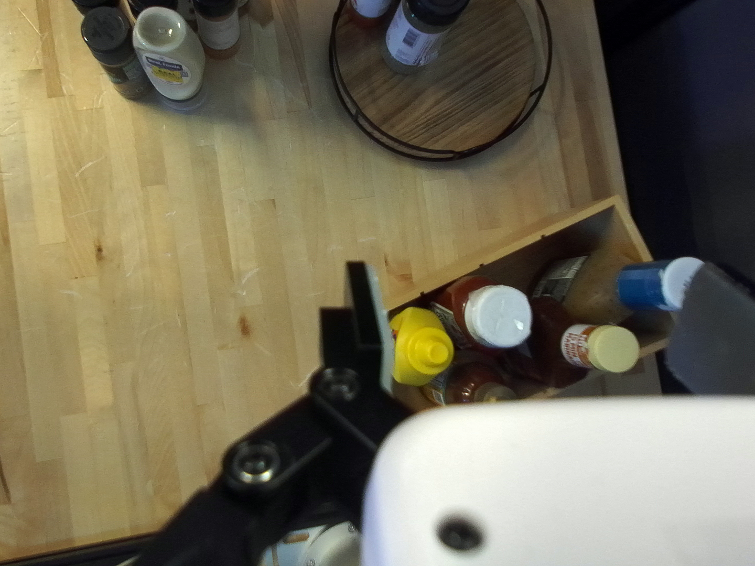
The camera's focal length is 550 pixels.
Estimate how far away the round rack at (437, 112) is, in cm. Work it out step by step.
True size: about 24.6 cm
Edges: (332, 80), (548, 80)
Size in the image = 548 - 332 = 216 px
Distance = focal length * true size / size in the image = 550 * 24.6 / 216 = 62.6 cm
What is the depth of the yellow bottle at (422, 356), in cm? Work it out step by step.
True size: about 6.8 cm
Edges: (420, 308), (424, 383)
Size in the image = sqrt((424 - 420)^2 + (383 - 308)^2) = 75 px
Distance = focal length * true size / size in the image = 550 * 6.8 / 75 = 49.9 cm
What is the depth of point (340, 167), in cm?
61.4
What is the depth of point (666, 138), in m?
0.780
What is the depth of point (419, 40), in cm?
52.2
